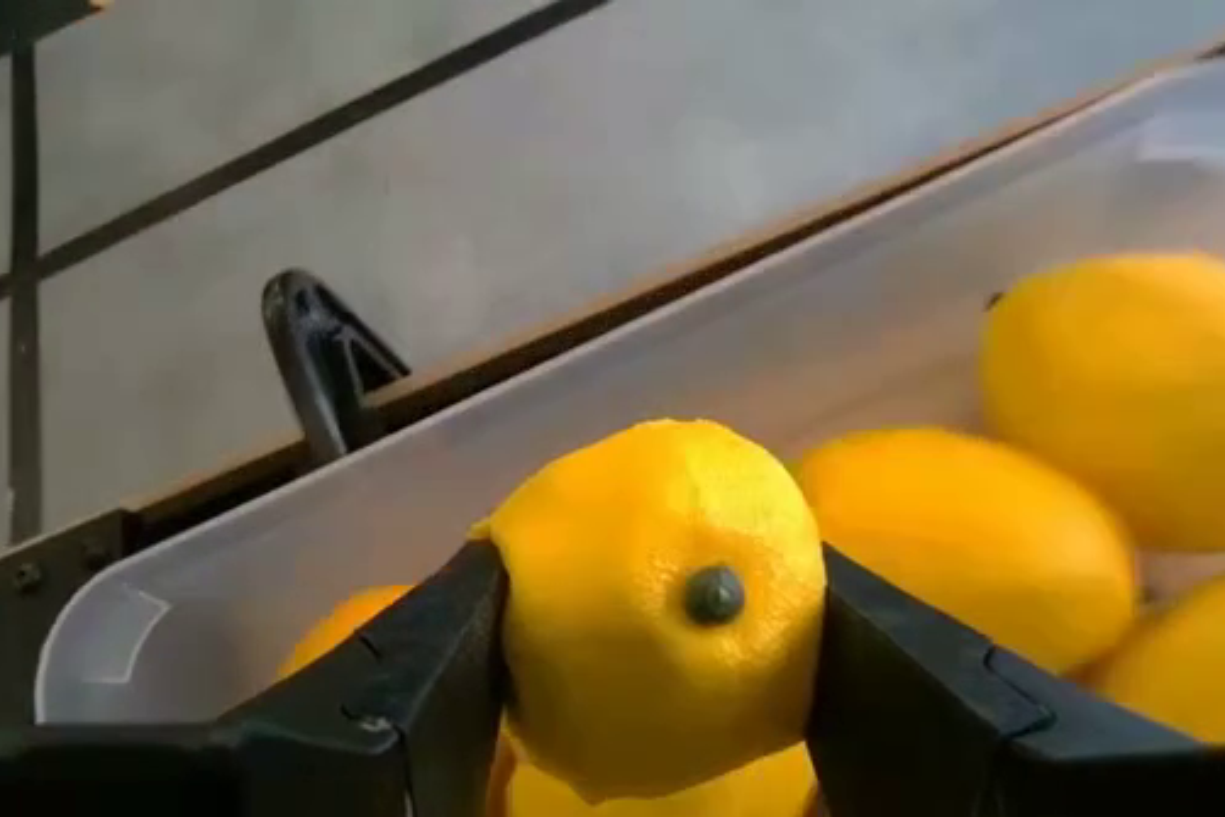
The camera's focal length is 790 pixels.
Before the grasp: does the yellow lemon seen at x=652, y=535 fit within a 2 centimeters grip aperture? No.
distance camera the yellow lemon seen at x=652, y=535 Around 9.0 centimeters.
